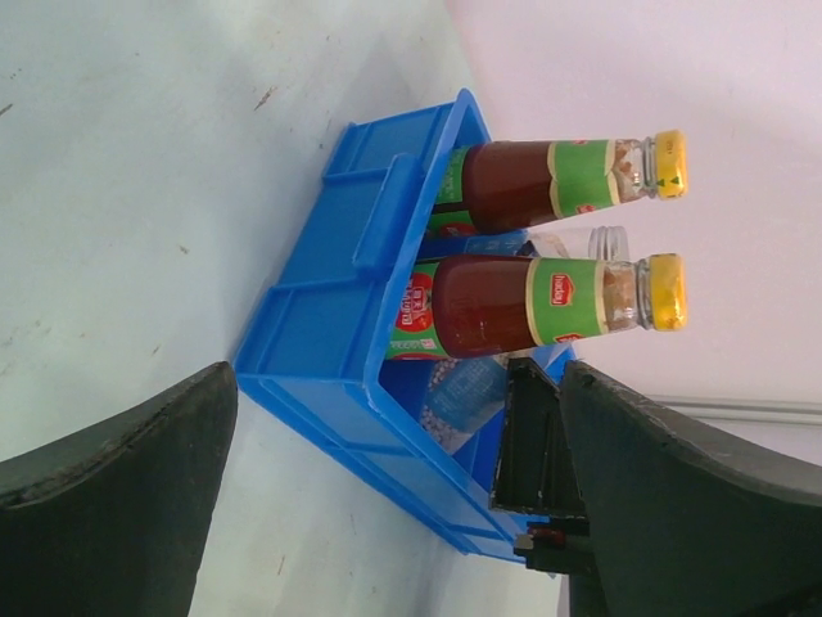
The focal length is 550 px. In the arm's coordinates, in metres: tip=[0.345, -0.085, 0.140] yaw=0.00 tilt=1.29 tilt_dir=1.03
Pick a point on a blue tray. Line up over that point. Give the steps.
Blue tray: at (311, 369)
Where the gripper would land: (104, 372)
Offset right in the picture ~ 0.063 m
Offset up in the picture ~ 0.001 m
Picture right, in the arm's axes = (cos(yaw), sin(yaw)) = (cos(0.00), sin(0.00)) = (1.000, 0.000)
Picture up, in the arm's axes = (-sin(yaw), cos(yaw)) = (0.000, 1.000)
Move = offset right * picture right + offset up * picture up = 0.063 * (1.000, 0.000) + 0.001 * (0.000, 1.000) = (0.063, 0.001) m
Target = tip + move = (0.345, -0.085) + (0.063, 0.001) = (0.408, -0.084) m
Length of the move = sqrt(0.063**2 + 0.001**2) = 0.063 m
Lined up before moving (within 0.02 m)? 0.063 >= 0.02, so no
